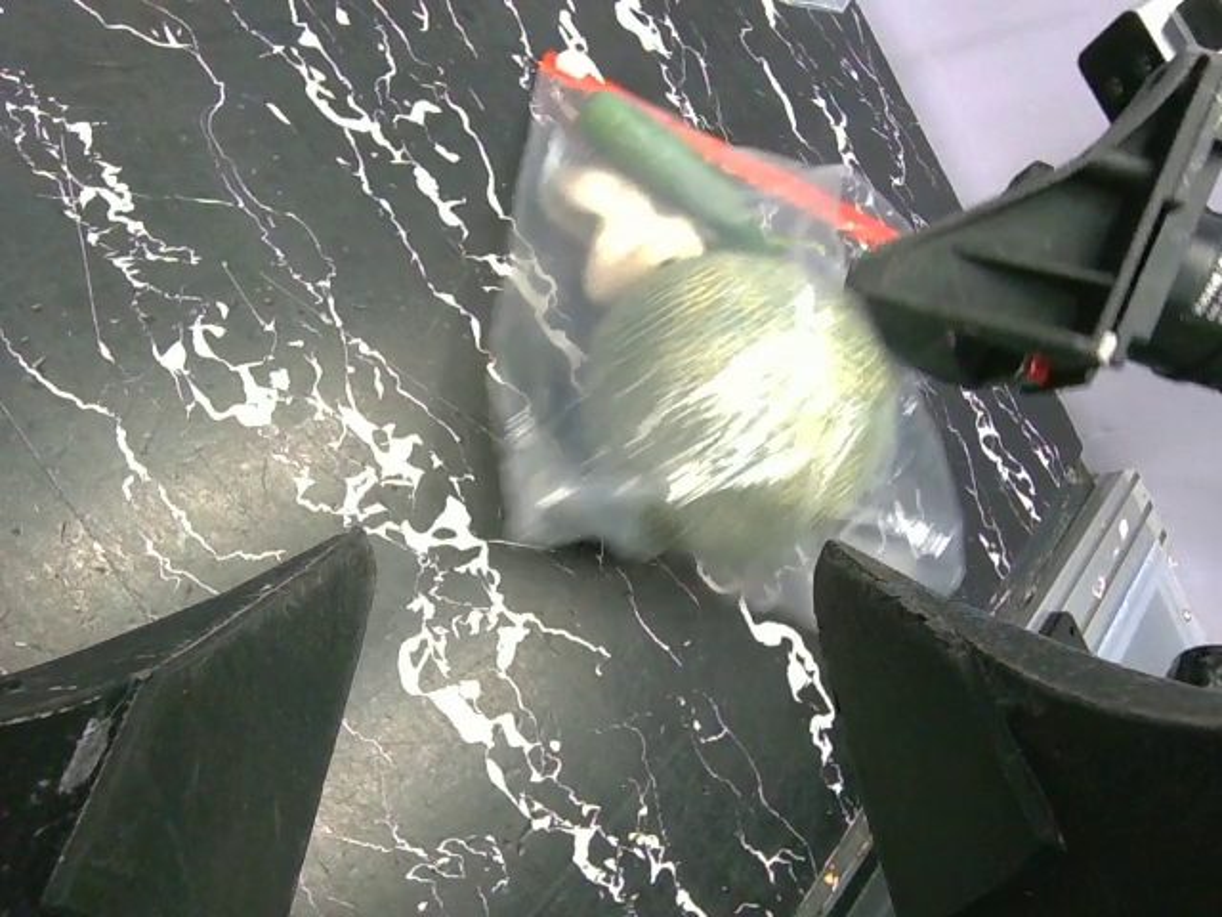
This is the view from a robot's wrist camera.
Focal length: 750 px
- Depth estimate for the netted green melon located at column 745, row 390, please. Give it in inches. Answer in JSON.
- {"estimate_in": 9.7}
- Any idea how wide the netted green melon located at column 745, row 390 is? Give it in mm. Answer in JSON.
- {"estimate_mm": 111}
